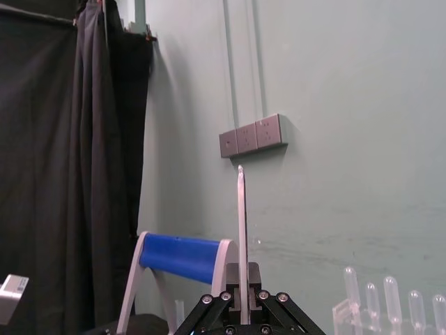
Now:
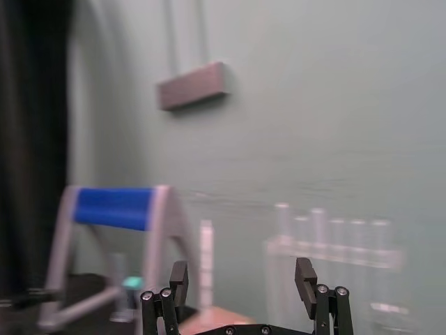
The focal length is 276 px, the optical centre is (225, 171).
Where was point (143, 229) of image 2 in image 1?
[210, 283]
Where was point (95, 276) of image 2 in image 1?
[155, 318]
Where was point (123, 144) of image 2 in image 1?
[185, 187]
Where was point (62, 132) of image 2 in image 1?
[133, 176]
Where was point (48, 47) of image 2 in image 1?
[127, 102]
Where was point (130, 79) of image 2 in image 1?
[194, 128]
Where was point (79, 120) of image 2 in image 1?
[147, 164]
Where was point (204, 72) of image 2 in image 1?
[264, 123]
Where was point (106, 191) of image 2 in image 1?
[173, 240]
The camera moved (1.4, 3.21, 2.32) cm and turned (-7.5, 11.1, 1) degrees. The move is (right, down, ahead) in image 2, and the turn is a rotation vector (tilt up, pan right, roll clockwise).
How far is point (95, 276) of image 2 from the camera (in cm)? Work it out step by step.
Same point in image 1: (155, 318)
Lens distortion: small
Corrected for the turn = (155, 318) rotated by (7.5, -11.1, -1) degrees = (103, 284)
Disparity in x = 103 − 95 = 8 px, too small to triangulate
Estimated depth ≈ 78.7 cm
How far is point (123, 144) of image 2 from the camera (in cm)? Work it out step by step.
Same point in image 1: (185, 187)
Lens distortion: small
Corrected for the turn = (185, 187) rotated by (7.5, -11.1, -1) degrees = (128, 152)
Disparity in y = 152 − 144 = 8 px, too small to triangulate
Estimated depth ≈ 111.5 cm
